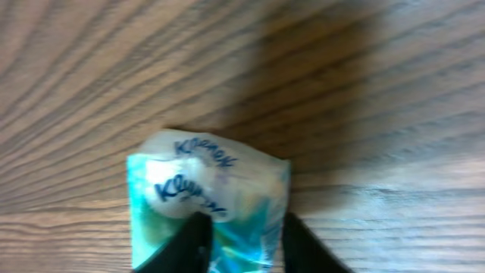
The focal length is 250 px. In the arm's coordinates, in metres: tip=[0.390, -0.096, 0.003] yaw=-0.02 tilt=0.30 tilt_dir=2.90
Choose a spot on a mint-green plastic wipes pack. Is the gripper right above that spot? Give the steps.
Mint-green plastic wipes pack: at (198, 171)
Spot straight below the gripper: (240, 224)
Error right in the picture ~ -0.012 m
Error up in the picture ~ 0.025 m
Picture right, in the arm's axes = (cos(yaw), sin(yaw)) = (cos(-0.02), sin(-0.02)) = (1.000, -0.020)
Picture up, in the arm's axes = (-sin(yaw), cos(yaw)) = (0.020, 1.000)
Move = error right * picture right + error up * picture up = -0.012 * (1.000, -0.020) + 0.025 * (0.020, 1.000) = (-0.011, 0.025) m
Goal = tip + move = (0.390, -0.096) + (-0.011, 0.025) = (0.379, -0.071) m
Distance to move = sqrt((-0.011)**2 + 0.025**2) = 0.027 m
Lined up (within 0.02 m)? 0.027 >= 0.02, so no
